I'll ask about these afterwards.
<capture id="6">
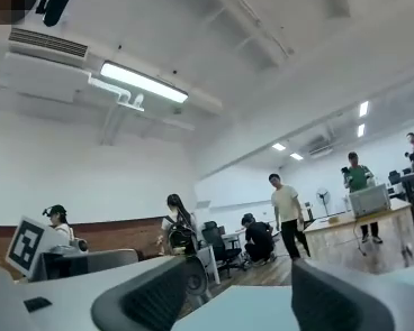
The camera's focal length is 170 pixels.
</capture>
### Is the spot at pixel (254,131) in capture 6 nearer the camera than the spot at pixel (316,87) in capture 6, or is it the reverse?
spot at pixel (316,87) in capture 6

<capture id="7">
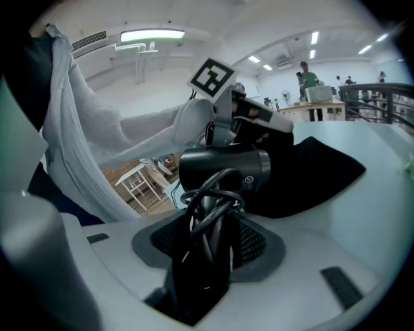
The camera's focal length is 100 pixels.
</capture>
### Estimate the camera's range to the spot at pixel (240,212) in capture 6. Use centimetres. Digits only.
475

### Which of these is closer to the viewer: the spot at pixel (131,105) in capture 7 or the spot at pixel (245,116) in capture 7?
spot at pixel (245,116) in capture 7

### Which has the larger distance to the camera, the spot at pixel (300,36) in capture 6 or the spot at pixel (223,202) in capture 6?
spot at pixel (223,202) in capture 6

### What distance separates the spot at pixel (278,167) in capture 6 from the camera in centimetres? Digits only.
527

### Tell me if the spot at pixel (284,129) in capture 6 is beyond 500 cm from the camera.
nope

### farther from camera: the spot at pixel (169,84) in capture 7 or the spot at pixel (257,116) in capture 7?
spot at pixel (169,84) in capture 7

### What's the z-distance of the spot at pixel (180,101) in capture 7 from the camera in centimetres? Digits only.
274

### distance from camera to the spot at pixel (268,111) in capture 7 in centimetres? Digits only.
13

